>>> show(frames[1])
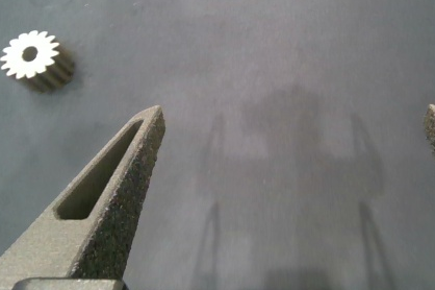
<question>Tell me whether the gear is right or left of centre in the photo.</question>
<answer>left</answer>
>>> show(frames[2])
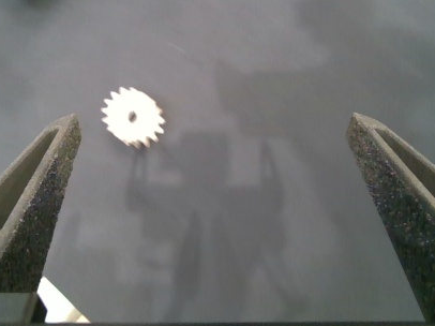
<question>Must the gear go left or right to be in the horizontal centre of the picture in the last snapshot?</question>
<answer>right</answer>
